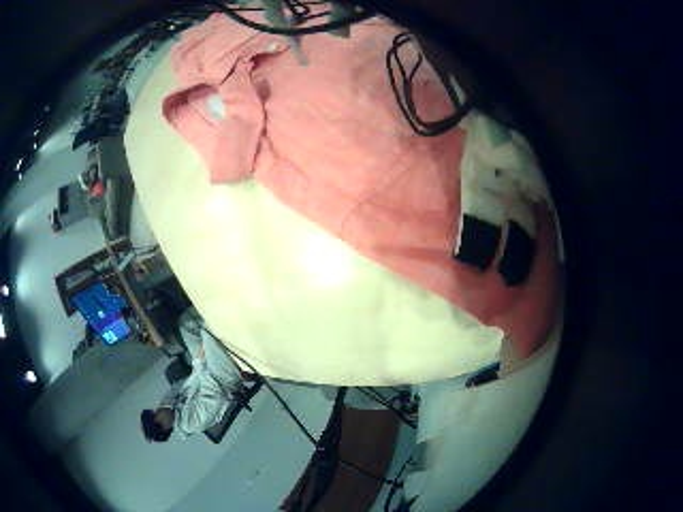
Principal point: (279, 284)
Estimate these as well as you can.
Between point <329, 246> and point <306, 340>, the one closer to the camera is point <329, 246>.
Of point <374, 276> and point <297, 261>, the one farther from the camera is point <297, 261>.
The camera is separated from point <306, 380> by 258 mm.
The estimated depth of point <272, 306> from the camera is 205 mm.
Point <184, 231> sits 228 mm from the camera.
